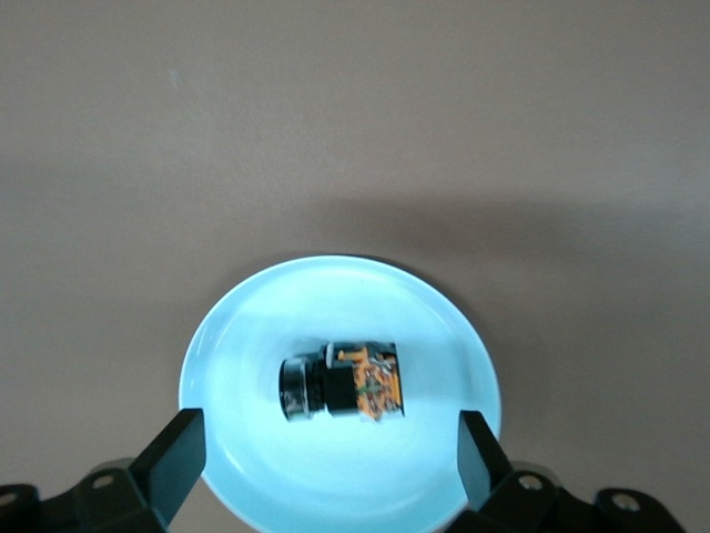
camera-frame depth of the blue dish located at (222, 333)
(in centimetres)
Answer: 25.5 cm.
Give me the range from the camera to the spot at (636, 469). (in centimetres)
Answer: 25.9 cm.
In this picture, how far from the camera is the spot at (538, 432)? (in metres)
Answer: 0.260 m.
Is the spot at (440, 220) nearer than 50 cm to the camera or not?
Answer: Yes.
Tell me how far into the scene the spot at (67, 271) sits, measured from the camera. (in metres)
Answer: 0.266 m.
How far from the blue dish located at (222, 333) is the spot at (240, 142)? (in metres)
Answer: 0.112 m.
